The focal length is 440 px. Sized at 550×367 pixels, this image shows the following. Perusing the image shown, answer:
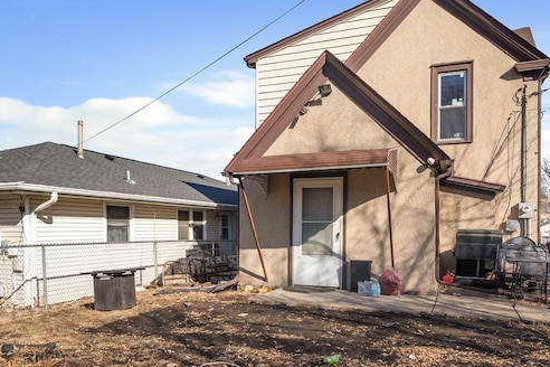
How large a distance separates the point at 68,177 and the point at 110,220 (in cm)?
174

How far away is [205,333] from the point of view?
6.39 metres

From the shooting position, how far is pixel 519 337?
5859 mm

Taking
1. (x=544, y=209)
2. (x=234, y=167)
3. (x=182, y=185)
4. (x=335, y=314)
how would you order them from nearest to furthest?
1. (x=335, y=314)
2. (x=234, y=167)
3. (x=182, y=185)
4. (x=544, y=209)

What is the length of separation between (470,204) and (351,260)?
3467 mm

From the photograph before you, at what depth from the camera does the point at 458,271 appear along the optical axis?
32.7 ft

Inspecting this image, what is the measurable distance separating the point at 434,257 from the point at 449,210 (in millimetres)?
2364

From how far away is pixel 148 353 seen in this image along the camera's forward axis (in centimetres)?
554

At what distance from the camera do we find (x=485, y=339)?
5776mm

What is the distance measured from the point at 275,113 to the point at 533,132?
19.9ft

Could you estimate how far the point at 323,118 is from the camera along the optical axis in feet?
31.2

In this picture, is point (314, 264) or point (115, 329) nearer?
point (115, 329)

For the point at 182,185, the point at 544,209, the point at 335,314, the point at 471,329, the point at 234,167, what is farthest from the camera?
the point at 544,209

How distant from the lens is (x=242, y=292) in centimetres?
966

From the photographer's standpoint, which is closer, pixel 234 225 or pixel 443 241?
pixel 443 241

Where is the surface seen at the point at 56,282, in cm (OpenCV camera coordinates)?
(-527, 238, 1078)

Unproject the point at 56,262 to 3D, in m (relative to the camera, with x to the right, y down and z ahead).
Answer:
(-5.28, 1.90, 10.78)

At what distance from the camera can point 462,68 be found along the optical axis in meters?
10.7

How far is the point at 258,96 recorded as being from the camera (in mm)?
13234

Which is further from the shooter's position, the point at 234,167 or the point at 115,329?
the point at 234,167

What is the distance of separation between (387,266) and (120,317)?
16.9ft

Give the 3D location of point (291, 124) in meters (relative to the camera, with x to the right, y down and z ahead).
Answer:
(0.36, -1.31, 9.73)

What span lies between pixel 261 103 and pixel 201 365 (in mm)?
9284
